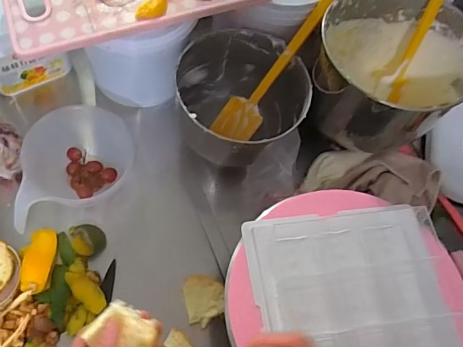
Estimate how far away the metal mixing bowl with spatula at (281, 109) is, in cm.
69.0
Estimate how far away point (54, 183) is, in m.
0.594
